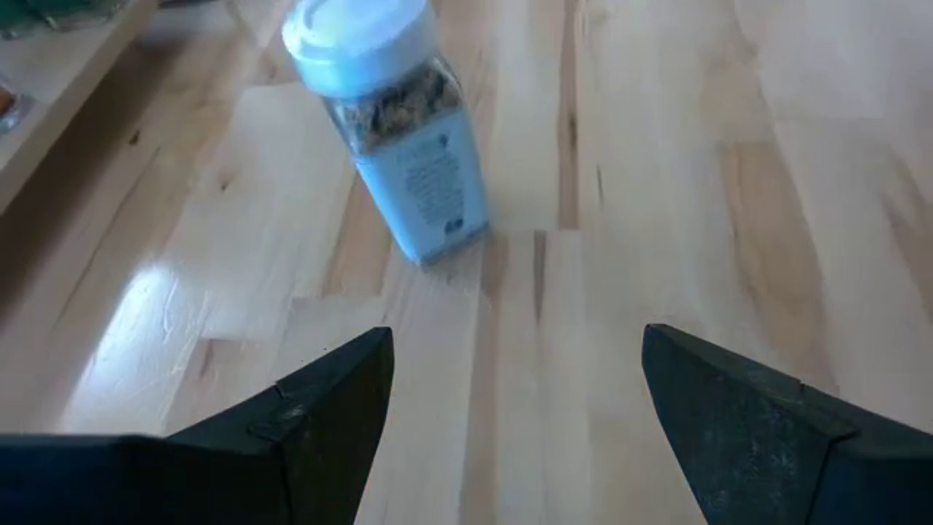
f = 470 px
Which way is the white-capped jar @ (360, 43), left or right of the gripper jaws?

With the gripper as reference, the white-capped jar @ (360, 43) sits to the left.

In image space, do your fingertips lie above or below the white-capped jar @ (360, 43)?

The fingertips appear below the white-capped jar @ (360, 43) in the picture.

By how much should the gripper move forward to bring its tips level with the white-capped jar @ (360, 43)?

In the pointing direction, the distance still to close between the jaws and the white-capped jar @ (360, 43) is 4.6 centimeters.

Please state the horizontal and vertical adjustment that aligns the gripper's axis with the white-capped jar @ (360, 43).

The in-plane displacement from the gripper axis to the white-capped jar @ (360, 43) amounts to 4.0 centimeters to the left and 6.9 centimeters up.

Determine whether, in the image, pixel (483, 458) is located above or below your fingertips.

Pixel (483, 458) appears below the fingertips in the image.

